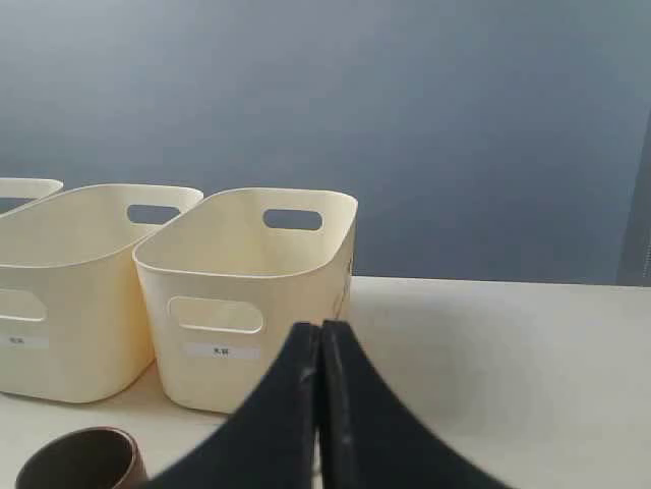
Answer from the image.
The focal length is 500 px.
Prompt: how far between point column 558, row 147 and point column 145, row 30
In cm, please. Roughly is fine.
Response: ~68 cm

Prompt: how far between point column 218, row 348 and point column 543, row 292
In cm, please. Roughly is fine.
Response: ~43 cm

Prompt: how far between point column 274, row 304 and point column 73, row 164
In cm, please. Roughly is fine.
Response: ~69 cm

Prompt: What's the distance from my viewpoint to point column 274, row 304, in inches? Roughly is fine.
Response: Approximately 15 in.

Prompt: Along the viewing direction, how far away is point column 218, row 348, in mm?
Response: I'd estimate 418 mm.

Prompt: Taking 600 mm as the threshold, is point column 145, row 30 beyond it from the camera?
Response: yes

